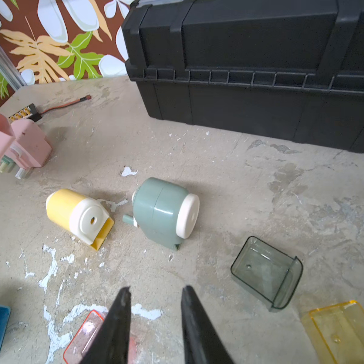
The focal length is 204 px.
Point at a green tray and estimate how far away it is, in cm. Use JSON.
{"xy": [267, 274], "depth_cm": 23.6}
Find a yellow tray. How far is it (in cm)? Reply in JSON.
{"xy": [346, 331], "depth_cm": 19.5}
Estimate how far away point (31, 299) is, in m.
0.29
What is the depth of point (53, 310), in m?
0.27
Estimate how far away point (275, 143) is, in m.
0.34
